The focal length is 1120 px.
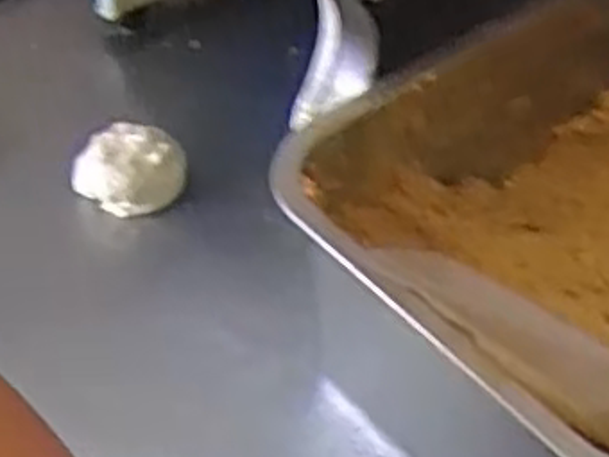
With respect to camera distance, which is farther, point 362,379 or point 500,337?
point 362,379

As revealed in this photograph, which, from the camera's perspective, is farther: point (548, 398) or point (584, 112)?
point (584, 112)

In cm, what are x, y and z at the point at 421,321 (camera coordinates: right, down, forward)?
(5.1, 4.1, 49.3)

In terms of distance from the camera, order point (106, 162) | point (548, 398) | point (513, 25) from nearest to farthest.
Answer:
point (548, 398), point (513, 25), point (106, 162)

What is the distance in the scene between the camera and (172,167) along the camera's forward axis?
72.6cm

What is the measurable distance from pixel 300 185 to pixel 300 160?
0.014 m

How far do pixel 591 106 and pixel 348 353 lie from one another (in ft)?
0.721

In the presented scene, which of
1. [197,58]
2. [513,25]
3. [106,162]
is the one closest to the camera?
[513,25]

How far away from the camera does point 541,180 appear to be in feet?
2.344

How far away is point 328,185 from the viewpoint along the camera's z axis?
593 mm

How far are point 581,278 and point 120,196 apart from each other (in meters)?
0.288

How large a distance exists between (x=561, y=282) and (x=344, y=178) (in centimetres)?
12.5

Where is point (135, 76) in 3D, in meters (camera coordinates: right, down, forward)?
(-0.127, -0.114, 0.840)

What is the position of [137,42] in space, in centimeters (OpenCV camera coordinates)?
(-12.8, -14.2, 85.6)

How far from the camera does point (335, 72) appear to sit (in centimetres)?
70.6

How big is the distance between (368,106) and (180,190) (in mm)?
195

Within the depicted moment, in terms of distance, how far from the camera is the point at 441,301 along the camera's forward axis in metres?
0.470

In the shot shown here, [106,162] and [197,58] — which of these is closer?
[106,162]

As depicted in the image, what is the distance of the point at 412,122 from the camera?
61.6 cm

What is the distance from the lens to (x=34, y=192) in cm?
75.6

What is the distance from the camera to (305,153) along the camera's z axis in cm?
56.5

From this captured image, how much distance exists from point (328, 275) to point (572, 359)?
34.1 cm

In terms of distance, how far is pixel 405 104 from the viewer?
1.978ft
